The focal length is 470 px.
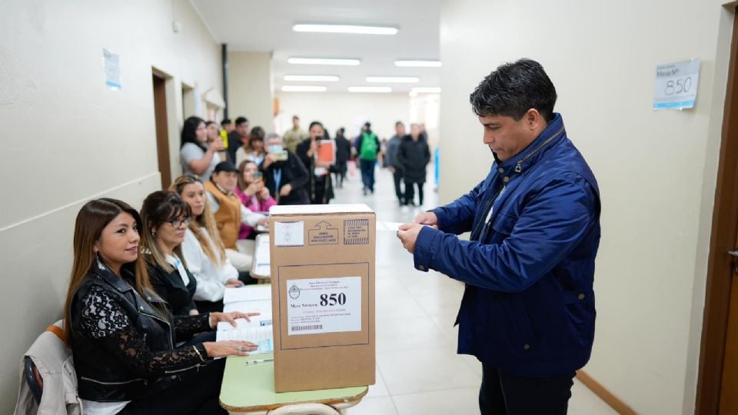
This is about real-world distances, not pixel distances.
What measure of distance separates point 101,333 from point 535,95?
1.40 metres

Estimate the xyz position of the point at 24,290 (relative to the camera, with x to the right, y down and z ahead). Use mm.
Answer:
(-1126, 273, 1536)

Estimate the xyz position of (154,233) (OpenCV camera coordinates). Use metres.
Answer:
(-0.96, 0.12, 2.10)

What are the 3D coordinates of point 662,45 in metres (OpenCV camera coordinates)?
(1.24, -0.68, 1.98)

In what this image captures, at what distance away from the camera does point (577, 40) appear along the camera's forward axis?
253 cm

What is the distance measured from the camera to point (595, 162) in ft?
8.00

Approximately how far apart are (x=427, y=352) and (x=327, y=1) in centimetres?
418

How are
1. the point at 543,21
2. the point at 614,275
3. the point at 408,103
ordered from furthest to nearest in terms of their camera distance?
the point at 408,103
the point at 543,21
the point at 614,275

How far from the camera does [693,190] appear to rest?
73.2 inches

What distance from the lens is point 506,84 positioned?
1.20 m

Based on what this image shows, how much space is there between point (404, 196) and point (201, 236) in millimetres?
6208

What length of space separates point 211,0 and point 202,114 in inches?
55.5

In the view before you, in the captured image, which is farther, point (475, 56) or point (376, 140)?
point (376, 140)

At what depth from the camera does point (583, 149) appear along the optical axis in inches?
99.7

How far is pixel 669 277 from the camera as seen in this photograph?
6.52 feet

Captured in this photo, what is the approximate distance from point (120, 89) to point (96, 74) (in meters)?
0.39

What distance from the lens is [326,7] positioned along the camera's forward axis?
18.5 feet

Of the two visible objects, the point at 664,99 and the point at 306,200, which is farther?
the point at 306,200

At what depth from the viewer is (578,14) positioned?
8.25ft

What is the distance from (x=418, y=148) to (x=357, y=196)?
2.25m

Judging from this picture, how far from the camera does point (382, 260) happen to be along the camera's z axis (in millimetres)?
5188

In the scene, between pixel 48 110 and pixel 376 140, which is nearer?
pixel 48 110

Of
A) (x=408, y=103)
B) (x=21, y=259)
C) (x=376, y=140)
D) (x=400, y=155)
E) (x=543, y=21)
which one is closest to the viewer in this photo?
(x=21, y=259)
